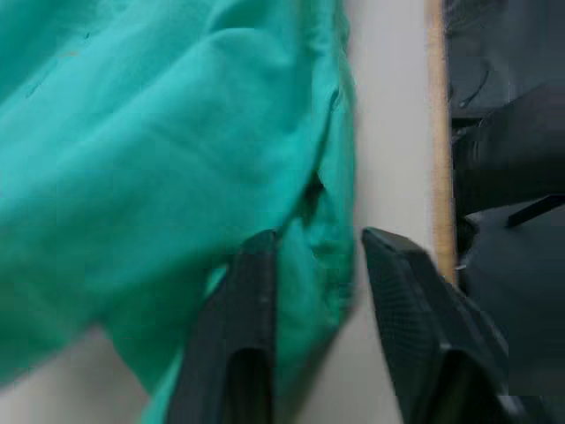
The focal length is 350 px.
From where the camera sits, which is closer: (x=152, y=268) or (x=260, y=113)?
(x=152, y=268)

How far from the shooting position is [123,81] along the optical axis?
0.344 feet

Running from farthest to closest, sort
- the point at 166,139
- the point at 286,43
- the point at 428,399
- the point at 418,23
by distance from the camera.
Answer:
the point at 418,23 > the point at 286,43 > the point at 166,139 > the point at 428,399

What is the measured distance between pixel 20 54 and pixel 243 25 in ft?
0.39

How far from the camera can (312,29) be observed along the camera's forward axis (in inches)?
5.35

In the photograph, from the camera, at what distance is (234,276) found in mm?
72

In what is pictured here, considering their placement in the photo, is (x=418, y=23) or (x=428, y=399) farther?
(x=418, y=23)

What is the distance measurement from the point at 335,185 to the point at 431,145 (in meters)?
0.05

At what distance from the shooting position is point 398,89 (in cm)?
15.9

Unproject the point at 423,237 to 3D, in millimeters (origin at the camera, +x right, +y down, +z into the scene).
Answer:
(49, 9, 120)

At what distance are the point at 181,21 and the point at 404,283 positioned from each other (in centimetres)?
10.6

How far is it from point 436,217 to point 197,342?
0.10 meters

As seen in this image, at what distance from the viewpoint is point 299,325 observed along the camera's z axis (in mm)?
97

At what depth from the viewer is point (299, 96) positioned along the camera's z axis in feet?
0.41

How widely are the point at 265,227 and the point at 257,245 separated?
18mm

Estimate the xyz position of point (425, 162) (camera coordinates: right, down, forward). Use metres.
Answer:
(0.057, -0.019, 0.137)

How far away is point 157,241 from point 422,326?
2.33 inches

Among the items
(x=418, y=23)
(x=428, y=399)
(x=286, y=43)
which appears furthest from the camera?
(x=418, y=23)

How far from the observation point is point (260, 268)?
0.07m

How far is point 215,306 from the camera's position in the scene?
6.7cm

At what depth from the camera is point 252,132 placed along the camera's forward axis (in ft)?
0.35

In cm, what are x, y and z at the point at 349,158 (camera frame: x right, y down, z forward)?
(2.3, -1.8, 11.9)

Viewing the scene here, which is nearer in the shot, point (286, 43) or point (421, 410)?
point (421, 410)
